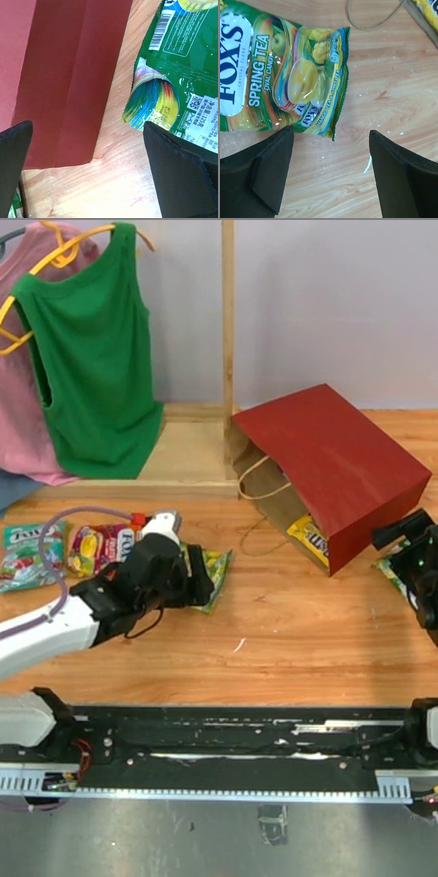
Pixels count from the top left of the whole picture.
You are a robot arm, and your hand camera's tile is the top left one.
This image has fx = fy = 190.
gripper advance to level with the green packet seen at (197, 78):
0.025 m
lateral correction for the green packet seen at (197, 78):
right
